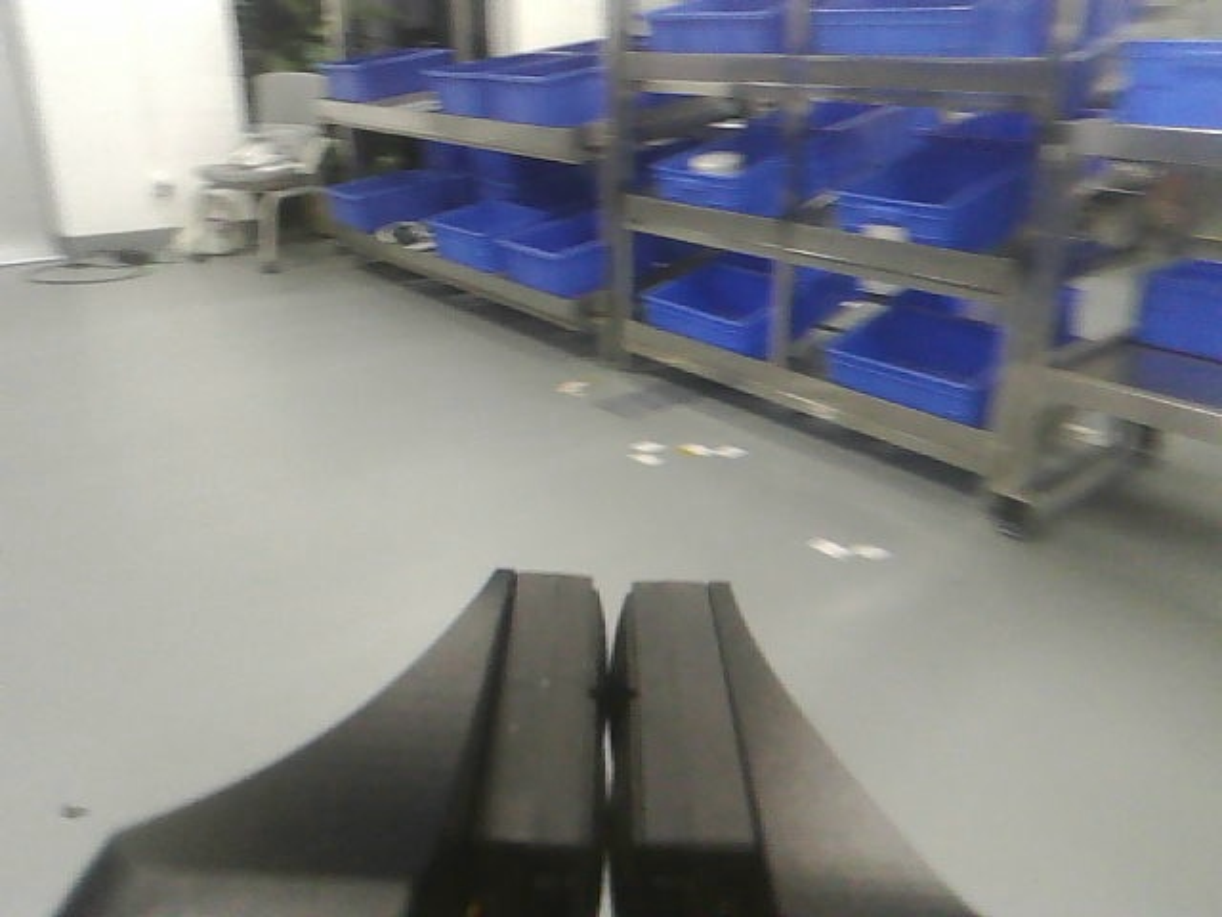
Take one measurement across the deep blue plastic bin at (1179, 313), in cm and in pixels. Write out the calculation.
Actual size ~ 19.4 cm
Edge pixels: (1179, 262), (1179, 352)
Apparent size = 352 - 262 = 90 px
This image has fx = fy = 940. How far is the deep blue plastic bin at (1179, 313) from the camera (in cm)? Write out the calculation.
Depth = focal length * actual size / apparent size = 940 * 19.4 / 90 = 202.6 cm
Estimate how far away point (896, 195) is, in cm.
226.0
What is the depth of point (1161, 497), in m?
2.124
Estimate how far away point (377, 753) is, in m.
0.079
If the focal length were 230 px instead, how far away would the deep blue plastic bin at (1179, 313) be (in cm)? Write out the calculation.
Depth = focal length * actual size / apparent size = 230 * 19.4 / 90 = 49.6 cm
